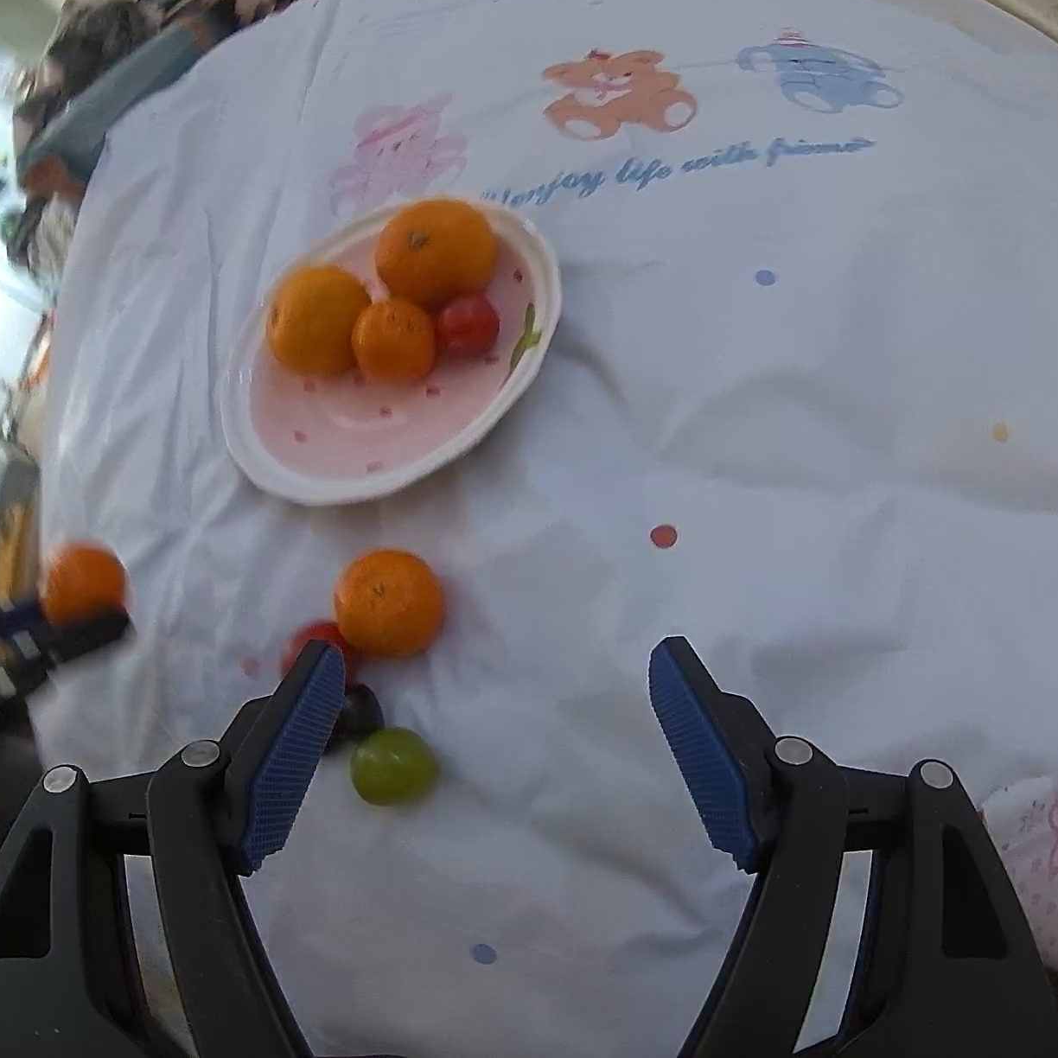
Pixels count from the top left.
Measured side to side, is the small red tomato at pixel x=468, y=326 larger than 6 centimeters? No
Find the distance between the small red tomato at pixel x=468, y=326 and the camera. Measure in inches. About 9.5 inches
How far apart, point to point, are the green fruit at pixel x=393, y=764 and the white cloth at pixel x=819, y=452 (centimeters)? About 19.9 centimeters
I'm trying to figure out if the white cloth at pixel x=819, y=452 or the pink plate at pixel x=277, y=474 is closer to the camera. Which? The white cloth
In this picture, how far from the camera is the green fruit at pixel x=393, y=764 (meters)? About 0.174 meters
